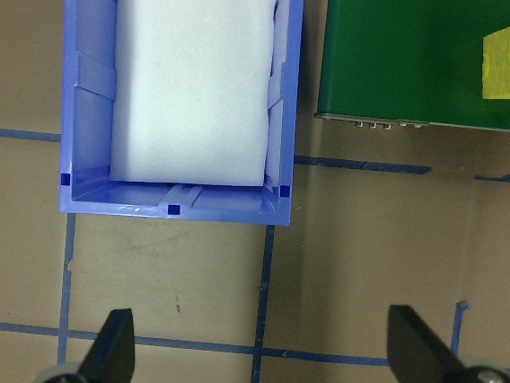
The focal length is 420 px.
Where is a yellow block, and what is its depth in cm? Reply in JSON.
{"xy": [496, 43], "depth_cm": 39.5}
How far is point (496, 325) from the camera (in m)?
0.502
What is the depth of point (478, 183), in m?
0.491
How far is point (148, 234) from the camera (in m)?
0.501
